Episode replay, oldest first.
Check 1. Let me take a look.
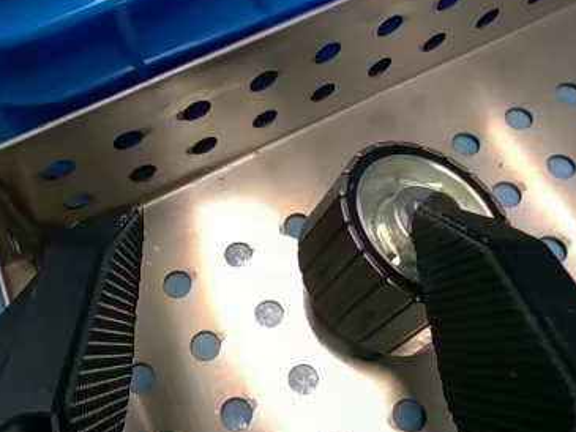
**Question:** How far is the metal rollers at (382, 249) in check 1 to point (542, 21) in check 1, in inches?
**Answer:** approximately 3.7 in

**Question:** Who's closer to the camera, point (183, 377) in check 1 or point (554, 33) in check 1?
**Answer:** point (183, 377) in check 1

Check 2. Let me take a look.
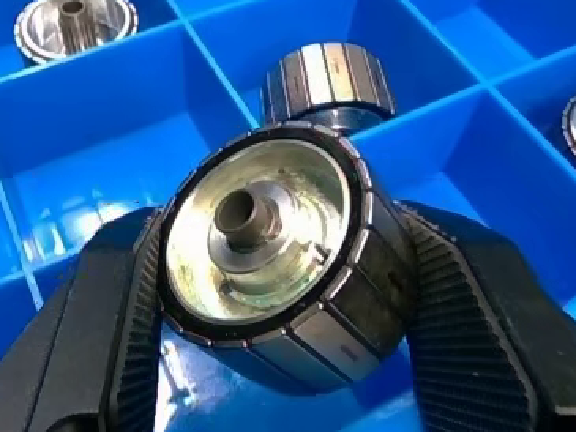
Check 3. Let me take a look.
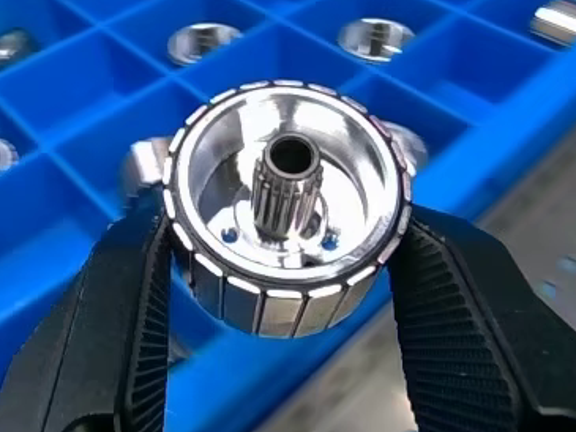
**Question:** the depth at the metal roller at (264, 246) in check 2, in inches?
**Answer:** approximately 3.3 in

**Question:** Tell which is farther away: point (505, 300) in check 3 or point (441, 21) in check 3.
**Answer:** point (441, 21) in check 3

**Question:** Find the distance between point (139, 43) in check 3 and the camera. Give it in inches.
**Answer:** approximately 10.7 in

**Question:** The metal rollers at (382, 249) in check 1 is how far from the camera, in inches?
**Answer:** approximately 4.5 in

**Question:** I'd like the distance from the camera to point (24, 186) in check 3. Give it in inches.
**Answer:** approximately 8.1 in

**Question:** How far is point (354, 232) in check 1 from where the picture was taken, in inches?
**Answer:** approximately 4.5 in

